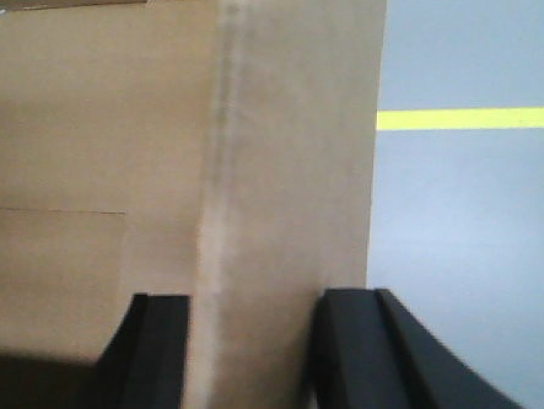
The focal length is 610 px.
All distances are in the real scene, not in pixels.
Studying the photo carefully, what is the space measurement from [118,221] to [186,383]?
0.933ft

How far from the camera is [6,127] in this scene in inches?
14.55

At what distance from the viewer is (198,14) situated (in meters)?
0.335

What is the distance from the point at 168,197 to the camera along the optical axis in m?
0.332

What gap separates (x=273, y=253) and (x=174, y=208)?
0.251 m

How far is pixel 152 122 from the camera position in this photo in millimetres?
343

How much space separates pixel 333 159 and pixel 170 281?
21.9 centimetres

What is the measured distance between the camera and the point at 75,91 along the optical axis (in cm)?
35.7

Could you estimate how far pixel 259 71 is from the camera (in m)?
0.076

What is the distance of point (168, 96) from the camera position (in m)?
0.340

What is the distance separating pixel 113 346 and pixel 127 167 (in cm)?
26.3

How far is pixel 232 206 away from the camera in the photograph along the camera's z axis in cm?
7.1

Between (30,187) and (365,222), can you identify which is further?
(30,187)

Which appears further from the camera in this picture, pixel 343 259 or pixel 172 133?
pixel 172 133

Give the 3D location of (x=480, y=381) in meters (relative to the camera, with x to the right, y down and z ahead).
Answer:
(0.026, 0.022, 0.079)

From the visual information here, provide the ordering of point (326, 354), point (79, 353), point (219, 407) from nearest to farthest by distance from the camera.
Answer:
point (219, 407), point (326, 354), point (79, 353)

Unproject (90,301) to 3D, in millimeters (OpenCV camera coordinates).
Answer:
(-101, 54, 345)

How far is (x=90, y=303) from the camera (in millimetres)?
345

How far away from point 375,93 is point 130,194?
17.3 cm

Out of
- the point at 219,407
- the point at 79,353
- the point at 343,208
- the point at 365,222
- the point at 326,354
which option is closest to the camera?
the point at 219,407

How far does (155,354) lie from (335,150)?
59 millimetres

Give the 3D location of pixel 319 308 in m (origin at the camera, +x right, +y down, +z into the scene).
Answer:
(0.008, 0.017, 0.103)

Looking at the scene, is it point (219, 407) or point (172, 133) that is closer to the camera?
point (219, 407)
